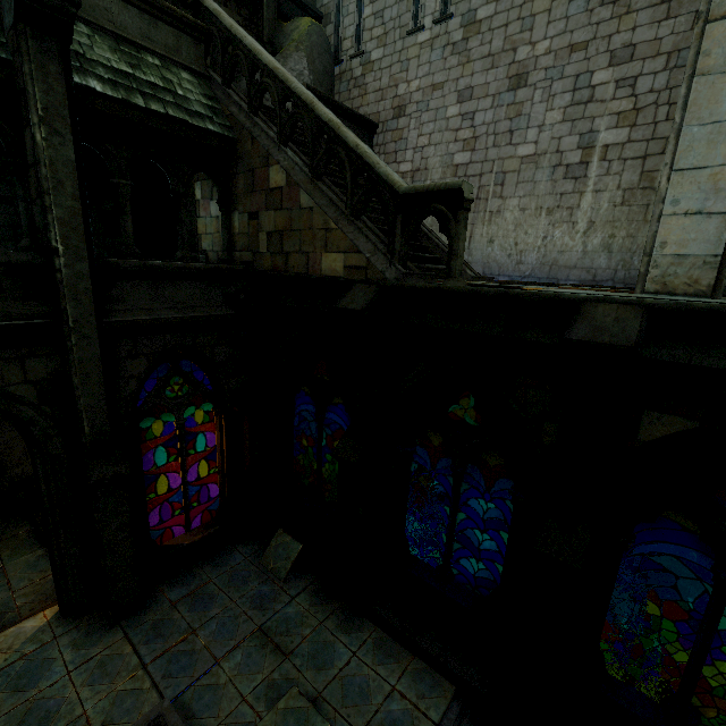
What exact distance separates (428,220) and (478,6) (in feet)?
18.1

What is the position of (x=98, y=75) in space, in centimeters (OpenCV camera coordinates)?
(-405, -440, 555)

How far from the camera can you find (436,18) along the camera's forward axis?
408 inches

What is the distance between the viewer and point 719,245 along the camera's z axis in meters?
4.46

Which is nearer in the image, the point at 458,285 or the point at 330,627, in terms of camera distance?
the point at 458,285

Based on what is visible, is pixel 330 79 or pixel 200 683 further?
pixel 330 79

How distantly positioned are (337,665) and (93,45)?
1084cm

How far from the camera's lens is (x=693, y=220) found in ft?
15.0

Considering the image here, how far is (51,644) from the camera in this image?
6113mm

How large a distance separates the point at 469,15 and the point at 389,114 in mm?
3054

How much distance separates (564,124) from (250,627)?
12630 mm

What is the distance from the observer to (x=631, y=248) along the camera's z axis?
7922 mm

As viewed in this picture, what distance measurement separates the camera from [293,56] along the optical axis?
11.2 meters

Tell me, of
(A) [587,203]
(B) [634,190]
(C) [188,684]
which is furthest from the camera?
(A) [587,203]

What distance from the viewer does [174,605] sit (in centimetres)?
693

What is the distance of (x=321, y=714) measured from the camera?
5.37m

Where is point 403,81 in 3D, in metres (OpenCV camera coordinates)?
(1.24, -8.71, 11.22)

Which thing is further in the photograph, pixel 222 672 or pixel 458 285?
pixel 222 672

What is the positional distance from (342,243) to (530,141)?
658cm

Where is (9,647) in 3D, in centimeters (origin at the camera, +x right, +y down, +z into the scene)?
(-586, 471, 602)

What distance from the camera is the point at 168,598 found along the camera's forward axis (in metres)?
7.04

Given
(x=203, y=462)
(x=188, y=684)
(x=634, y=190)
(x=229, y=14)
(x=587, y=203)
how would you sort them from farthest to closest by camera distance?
1. (x=203, y=462)
2. (x=229, y=14)
3. (x=587, y=203)
4. (x=634, y=190)
5. (x=188, y=684)

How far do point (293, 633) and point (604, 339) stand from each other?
688 centimetres
